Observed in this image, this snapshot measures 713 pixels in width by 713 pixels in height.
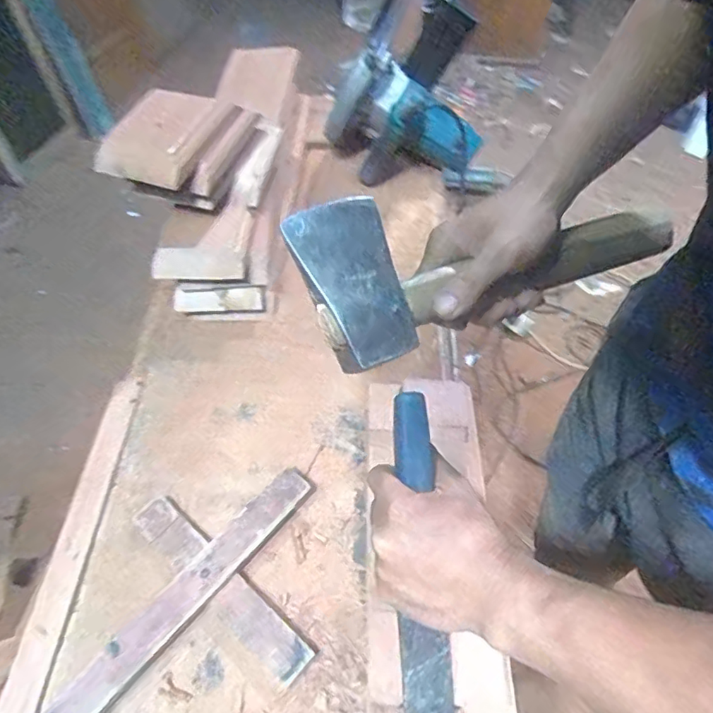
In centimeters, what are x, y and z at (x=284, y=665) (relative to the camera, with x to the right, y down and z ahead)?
(-6.0, 25.8, 46.1)

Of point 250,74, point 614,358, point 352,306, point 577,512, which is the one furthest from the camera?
point 250,74

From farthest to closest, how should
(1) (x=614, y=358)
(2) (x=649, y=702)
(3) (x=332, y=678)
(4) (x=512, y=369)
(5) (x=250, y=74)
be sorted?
(4) (x=512, y=369)
(5) (x=250, y=74)
(1) (x=614, y=358)
(3) (x=332, y=678)
(2) (x=649, y=702)

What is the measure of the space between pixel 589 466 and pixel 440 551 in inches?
10.76

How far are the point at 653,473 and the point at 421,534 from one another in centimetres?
22.2

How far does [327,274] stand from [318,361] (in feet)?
1.050

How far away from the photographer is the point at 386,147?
870mm

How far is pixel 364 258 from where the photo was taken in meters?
0.368

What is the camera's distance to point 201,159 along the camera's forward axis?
61.0 centimetres

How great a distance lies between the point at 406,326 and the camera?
367 mm

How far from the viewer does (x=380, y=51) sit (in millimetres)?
723

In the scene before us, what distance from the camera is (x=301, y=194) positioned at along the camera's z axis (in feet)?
2.791

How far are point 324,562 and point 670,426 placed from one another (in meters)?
0.323

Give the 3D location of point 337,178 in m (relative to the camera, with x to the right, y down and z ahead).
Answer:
(-0.029, -0.278, 0.862)

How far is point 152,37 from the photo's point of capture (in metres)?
0.762

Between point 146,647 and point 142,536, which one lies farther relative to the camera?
point 142,536

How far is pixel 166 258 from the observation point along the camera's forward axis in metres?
0.641

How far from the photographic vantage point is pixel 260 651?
0.472 metres

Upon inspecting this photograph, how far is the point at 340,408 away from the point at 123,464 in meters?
0.245

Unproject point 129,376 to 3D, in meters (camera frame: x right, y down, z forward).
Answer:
(-0.280, 0.025, 0.681)

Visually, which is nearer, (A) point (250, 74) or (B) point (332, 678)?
(B) point (332, 678)

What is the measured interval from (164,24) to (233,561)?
0.731 m

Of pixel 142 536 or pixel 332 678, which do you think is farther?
pixel 142 536
